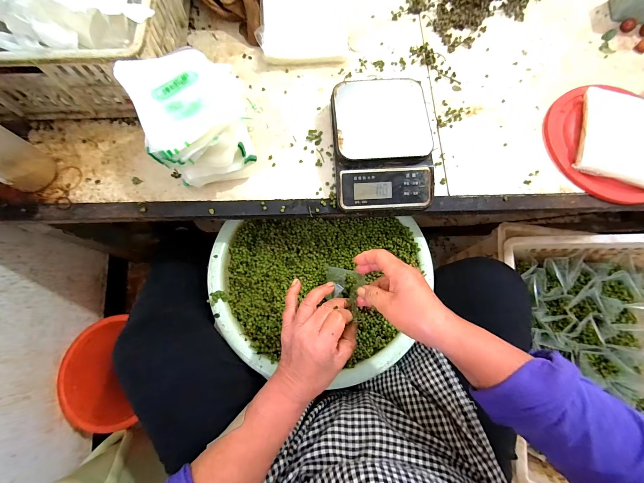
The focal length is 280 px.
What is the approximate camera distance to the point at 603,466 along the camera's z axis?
0.22m

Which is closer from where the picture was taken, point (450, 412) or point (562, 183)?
point (450, 412)

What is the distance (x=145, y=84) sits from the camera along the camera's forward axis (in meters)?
0.35

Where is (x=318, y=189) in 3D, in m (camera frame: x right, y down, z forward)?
(-0.006, -0.086, 0.453)

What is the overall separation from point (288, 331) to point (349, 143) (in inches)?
11.24

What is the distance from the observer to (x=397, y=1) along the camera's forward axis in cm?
56.6

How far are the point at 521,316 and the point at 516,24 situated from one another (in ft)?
1.91

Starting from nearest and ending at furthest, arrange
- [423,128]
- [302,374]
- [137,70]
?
[302,374] < [137,70] < [423,128]

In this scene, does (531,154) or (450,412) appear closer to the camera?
(450,412)

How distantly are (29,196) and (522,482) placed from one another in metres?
0.93

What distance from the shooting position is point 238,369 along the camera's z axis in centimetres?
47.3

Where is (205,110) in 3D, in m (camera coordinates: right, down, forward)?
(-0.152, -0.171, 0.358)

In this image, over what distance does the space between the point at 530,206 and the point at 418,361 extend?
31.0 centimetres

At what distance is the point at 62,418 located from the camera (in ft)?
2.06

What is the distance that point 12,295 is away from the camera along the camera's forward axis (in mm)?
549

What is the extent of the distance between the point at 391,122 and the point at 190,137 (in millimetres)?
296

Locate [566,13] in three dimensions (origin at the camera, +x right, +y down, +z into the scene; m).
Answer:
(0.509, -0.475, 0.574)

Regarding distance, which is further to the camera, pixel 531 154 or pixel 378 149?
pixel 531 154

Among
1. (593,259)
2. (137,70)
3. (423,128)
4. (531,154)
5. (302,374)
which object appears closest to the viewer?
(302,374)

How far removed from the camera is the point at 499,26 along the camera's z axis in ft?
1.83

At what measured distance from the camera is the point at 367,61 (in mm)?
527

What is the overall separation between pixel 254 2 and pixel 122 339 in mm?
598

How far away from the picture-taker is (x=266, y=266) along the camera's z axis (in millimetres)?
499
